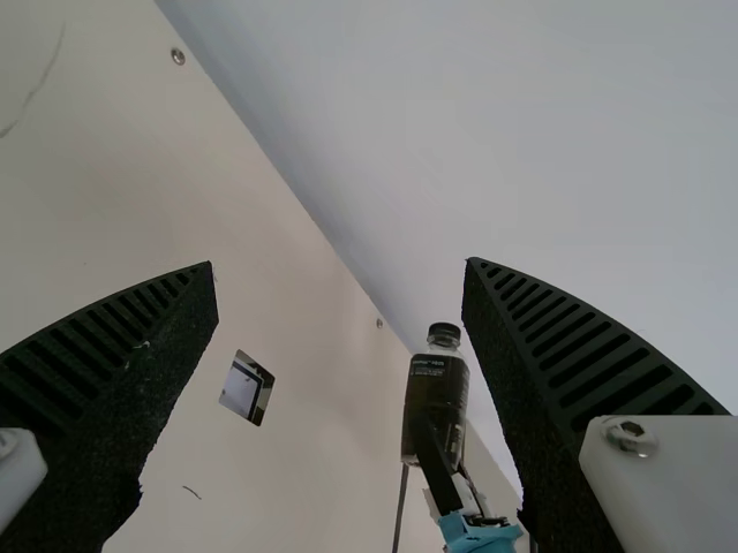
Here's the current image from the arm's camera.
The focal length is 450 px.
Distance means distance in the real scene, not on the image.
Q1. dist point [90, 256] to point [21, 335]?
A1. 0.068 m

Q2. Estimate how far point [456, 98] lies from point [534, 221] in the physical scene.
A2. 0.199 m

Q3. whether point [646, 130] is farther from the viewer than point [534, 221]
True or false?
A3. False

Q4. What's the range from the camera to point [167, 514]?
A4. 0.342 m

